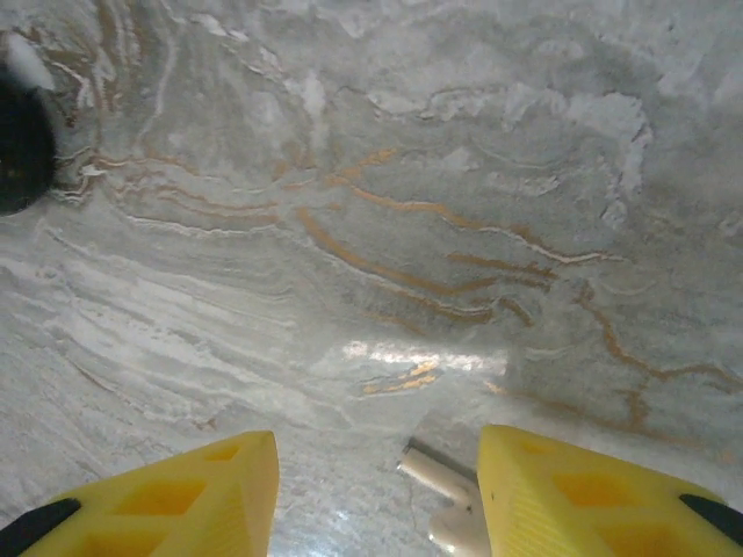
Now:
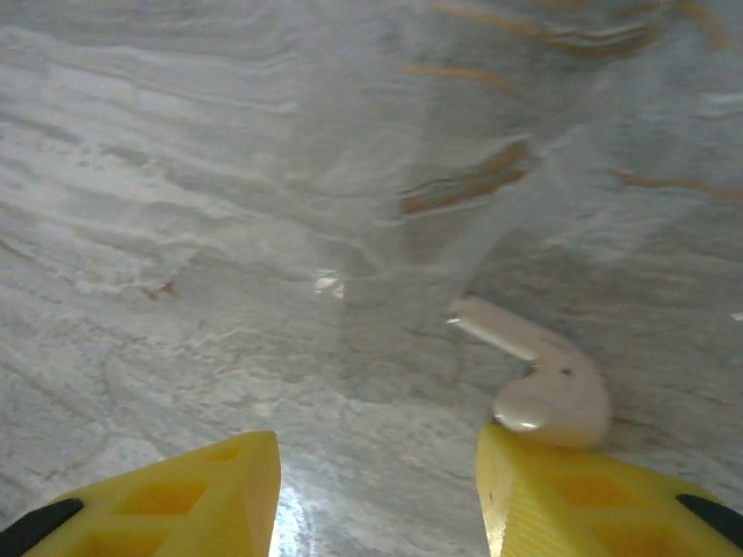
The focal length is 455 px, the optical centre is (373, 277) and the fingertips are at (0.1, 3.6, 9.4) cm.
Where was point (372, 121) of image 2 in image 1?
[341, 338]
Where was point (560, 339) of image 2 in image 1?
[468, 484]
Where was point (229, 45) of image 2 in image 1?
[253, 285]
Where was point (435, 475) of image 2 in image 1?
out of view
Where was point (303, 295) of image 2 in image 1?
[304, 437]
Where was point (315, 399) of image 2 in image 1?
[315, 509]
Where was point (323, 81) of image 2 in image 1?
[310, 312]
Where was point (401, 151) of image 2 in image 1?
[359, 357]
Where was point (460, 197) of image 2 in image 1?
[398, 388]
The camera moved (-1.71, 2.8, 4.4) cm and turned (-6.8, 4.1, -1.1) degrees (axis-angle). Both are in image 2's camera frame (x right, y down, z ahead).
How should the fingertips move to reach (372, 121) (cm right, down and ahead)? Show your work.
In image 1: (341, 338)
Lens distortion: small
Corrected for the turn = (341, 338) rotated by (6.8, -4.1, 1.1) degrees = (308, 283)
Parallax in y = 283 - 121 = 162 px
Pixels from centre = 283 - 277 = 6 px
Depth = (focal length * move down - pixels from centre * move ahead) / parallax = (455 * 2.8 - 6 * 4.4) / 162 = (1274 - 26.4) / 162 = 1247.6 / 162 = 7.7 cm
Right of the camera = (x - centre x) * depth / focal length = (372 - 373) * 7.7 / 455 = 0.0 cm
Down from the camera = (y - centre y) * depth / focal length = (121 - 277) * 7.7 / 455 = -2.6 cm
Offset = (right, down, depth) - fingertips = (0.0, -2.6, 7.7) - (0.1, 3.6, 9.4) = (-0.1, -6.2, -1.7) cm
Would closing now pinch that exact spot? no
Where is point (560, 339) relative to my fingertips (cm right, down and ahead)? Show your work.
In image 1: (468, 484)
Lens distortion: small
Corrected for the turn = (468, 484) rotated by (6.8, -4.1, 1.1) degrees = (428, 421)
Parallax in x = 428 - 560 = -132 px
Pixels from centre = 428 - 373 = 55 px
Depth = (focal length * move right - pixels from centre * move ahead) / parallax = (455 * (-1.71) - 55 * 4.4) / (-132) = (-778.05 - 242) / (-132) = -1020.05 / (-132) = 7.7 cm
Right of the camera = (x - centre x) * depth / focal length = (560 - 373) * 7.7 / 455 = 3.2 cm
Down from the camera = (y - centre y) * depth / focal length = (339 - 277) * 7.7 / 455 = 1.0 cm
Offset = (right, down, depth) - fingertips = (3.2, 1.0, 7.7) - (0.1, 3.6, 9.4) = (3.1, -2.6, -1.7) cm
Would closing now pinch that exact spot? no
